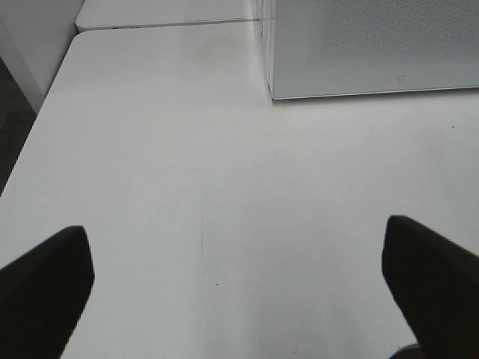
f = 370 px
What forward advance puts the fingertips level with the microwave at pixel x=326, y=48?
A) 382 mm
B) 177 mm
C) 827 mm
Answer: A
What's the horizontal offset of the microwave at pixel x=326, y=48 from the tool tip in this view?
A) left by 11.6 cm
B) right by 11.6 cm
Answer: B
